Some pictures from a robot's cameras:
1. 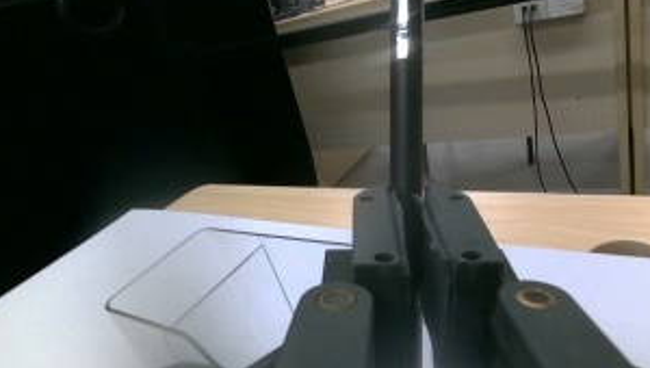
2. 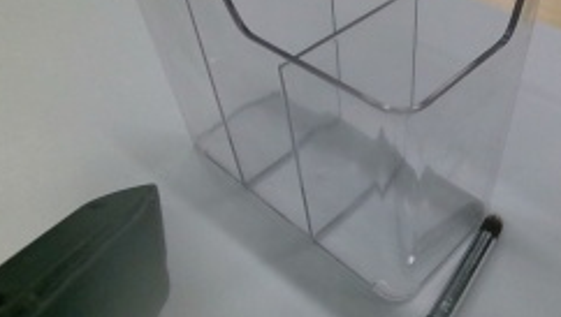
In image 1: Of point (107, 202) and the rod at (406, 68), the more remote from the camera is point (107, 202).
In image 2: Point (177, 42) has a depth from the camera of 0.18 m.
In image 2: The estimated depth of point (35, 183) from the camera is 0.24 m.
